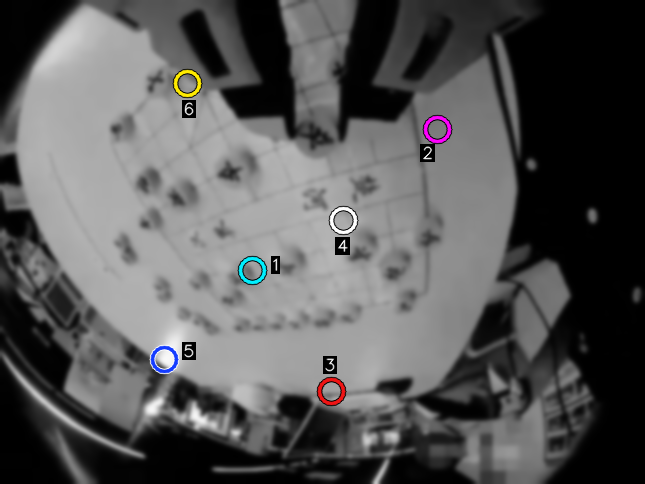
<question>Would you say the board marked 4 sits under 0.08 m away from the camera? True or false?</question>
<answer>False.</answer>
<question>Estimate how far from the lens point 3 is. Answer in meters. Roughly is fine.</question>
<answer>About 0.52 m.</answer>
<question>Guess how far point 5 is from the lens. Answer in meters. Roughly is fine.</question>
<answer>About 0.59 m.</answer>
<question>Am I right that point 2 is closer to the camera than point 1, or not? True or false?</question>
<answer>True.</answer>
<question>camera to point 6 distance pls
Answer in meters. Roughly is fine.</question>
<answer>About 0.10 m.</answer>
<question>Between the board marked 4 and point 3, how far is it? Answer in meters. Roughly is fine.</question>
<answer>About 0.59 m.</answer>
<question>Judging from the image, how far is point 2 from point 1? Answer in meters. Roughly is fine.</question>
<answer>About 0.20 m.</answer>
